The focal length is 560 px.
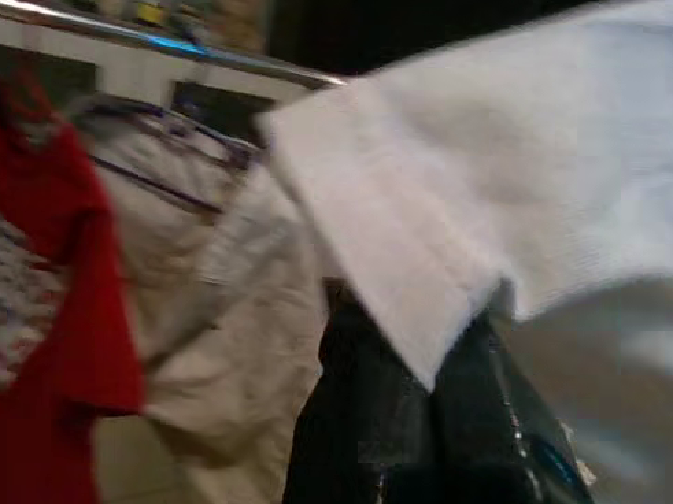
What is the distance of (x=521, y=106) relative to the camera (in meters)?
0.10

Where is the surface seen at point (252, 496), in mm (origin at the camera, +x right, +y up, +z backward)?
(-113, -332, -747)

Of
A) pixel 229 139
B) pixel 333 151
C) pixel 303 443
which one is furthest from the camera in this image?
pixel 229 139

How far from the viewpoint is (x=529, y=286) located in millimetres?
80

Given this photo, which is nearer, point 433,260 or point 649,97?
point 433,260

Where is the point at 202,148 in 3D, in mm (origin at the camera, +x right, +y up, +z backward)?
(-145, 111, -608)

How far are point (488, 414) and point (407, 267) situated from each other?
0.070 feet

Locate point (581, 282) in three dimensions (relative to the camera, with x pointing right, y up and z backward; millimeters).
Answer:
(37, -5, -83)

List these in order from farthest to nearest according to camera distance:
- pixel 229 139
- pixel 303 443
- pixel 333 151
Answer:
pixel 229 139
pixel 333 151
pixel 303 443

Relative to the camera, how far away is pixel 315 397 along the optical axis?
0.221ft

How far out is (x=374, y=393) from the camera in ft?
0.20

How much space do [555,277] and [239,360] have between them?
0.57 meters

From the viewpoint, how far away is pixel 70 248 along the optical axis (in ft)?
1.65

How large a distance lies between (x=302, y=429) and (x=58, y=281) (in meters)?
0.52

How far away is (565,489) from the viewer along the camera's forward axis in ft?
0.19

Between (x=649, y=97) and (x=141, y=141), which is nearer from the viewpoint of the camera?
(x=649, y=97)

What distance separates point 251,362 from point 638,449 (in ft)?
1.80

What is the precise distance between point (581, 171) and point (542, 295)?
28 millimetres

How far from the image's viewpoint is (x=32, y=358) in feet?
1.88

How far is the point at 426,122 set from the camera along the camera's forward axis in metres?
0.09

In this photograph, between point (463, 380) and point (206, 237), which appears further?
point (206, 237)

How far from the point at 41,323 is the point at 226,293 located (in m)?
0.18

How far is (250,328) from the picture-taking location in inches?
24.18
